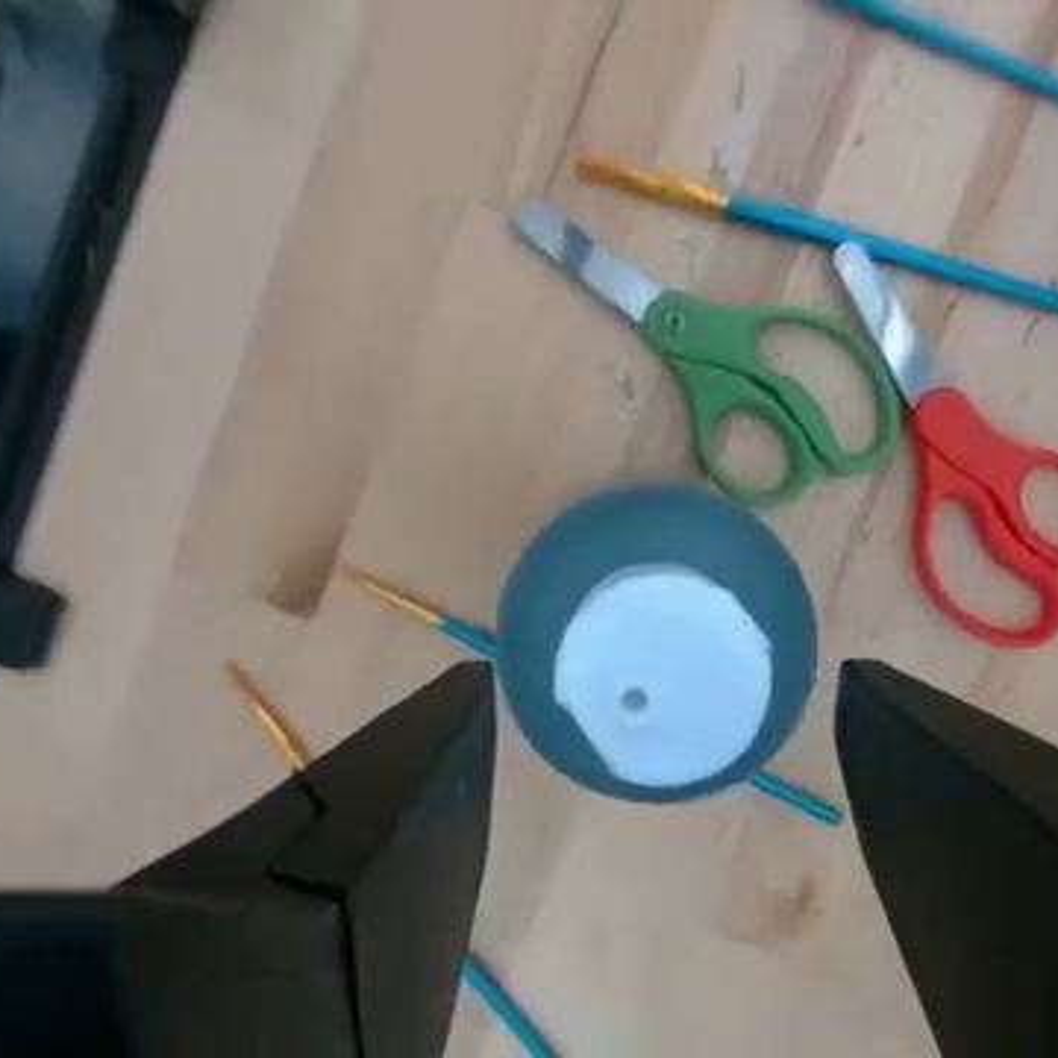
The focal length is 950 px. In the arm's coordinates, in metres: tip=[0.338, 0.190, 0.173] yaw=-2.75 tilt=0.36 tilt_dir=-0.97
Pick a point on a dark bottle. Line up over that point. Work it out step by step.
Dark bottle: pixel (653, 677)
Spot straight below the gripper: (663, 679)
Gap right in the picture ≈ -0.001 m
Gap up in the picture ≈ 0.000 m
Picture right, in the arm's axes = (cos(yaw), sin(yaw)) = (cos(-2.75), sin(-2.75)) = (-0.924, -0.382)
Picture up, in the arm's axes = (-sin(yaw), cos(yaw)) = (0.382, -0.924)
Move = gap right × picture right + gap up × picture up = -0.001 × (-0.924, -0.382) + 0.000 × (0.382, -0.924) = (0.001, 0.000) m
Target = tip + move = (0.338, 0.190) + (0.001, 0.000) = (0.339, 0.190) m
Distance to move = √(0.001² + 0.000²) = 0.001 m
Lined up already (within 0.02 m)? 0.001 < 0.02, so yes
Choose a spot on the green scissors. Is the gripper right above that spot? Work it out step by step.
Green scissors: pixel (759, 398)
Spot straight below the gripper: (663, 679)
Gap right in the picture ≈ 0.028 m
Gap up in the picture ≈ 0.055 m
Picture right, in the arm's axes = (cos(yaw), sin(yaw)) = (cos(-2.75), sin(-2.75)) = (-0.924, -0.382)
Picture up, in the arm's axes = (-sin(yaw), cos(yaw)) = (0.382, -0.924)
Move = gap right × picture right + gap up × picture up = 0.028 × (-0.924, -0.382) + 0.055 × (0.382, -0.924) = (-0.005, -0.062) m
Target = tip + move = (0.338, 0.190) + (-0.005, -0.062) = (0.333, 0.128) m
Distance to move = √((-0.005)² + (-0.062)²) = 0.062 m
Lined up (within 0.02 m)? 0.062 ≥ 0.02, so no
